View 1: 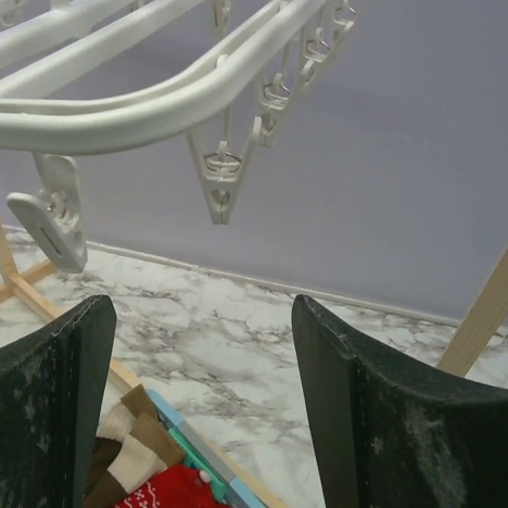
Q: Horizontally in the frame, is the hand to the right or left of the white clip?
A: right
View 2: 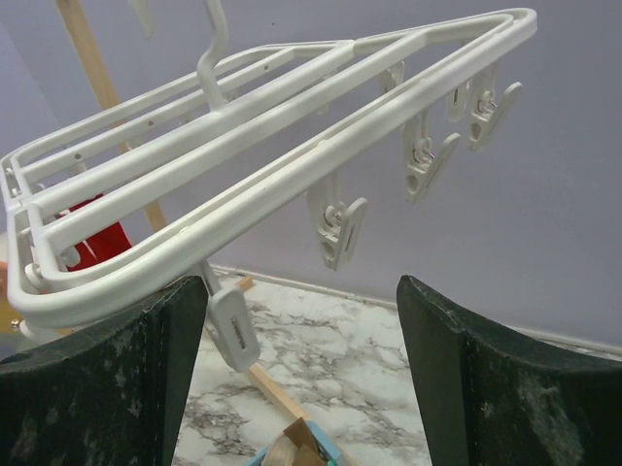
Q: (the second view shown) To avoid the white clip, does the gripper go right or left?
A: left
